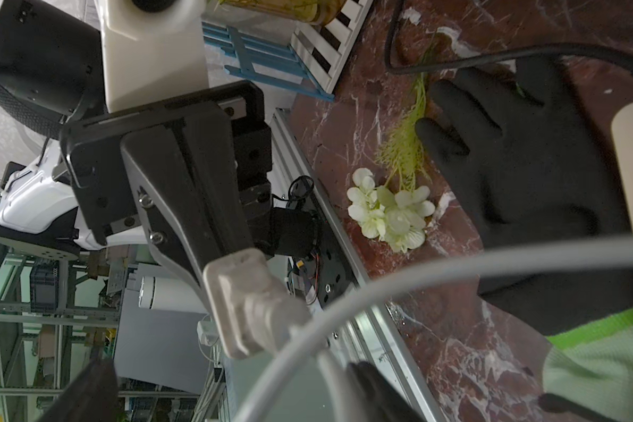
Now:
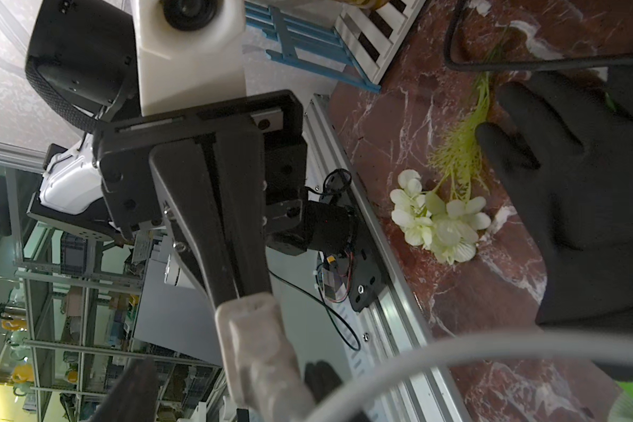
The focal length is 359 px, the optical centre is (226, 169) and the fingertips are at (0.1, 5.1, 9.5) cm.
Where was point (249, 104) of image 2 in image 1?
[213, 94]
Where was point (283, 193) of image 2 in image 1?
[252, 180]
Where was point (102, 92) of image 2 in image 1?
[62, 101]
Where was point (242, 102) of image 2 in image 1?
[206, 93]
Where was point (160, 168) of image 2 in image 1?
[132, 152]
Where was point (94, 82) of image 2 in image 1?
[54, 90]
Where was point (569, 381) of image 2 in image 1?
[510, 345]
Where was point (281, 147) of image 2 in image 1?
[248, 132]
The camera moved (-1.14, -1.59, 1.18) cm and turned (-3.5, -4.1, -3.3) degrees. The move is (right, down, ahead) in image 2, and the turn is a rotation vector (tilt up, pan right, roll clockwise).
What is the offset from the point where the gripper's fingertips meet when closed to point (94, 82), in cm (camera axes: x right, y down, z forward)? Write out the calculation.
In image 1: (54, 90)
Lens distortion: small
With the camera's turn undone = (54, 90) rotated by (3.5, 4.1, 3.3) degrees = (87, 61)
Disparity in y = 61 - 82 = -21 px
Pixels from centre = 61 - 169 = -108 px
Depth = (focal length * move down - pixels from centre * move ahead) / disparity = (359 * (-1.59) - (-108) * 1.18) / (-21) = (-570.81 - (-127.44)) / (-21) = -443.37 / (-21) = 21.1 cm
Right of the camera ≈ -7.8 cm
Down from the camera ≈ -4.8 cm
Offset = (right, down, depth) - fingertips = (-7.8, -4.8, 21.1) - (0.1, 5.1, 9.5) = (-7.9, -9.9, 11.6) cm
Would the fingertips close on that exact spot? no
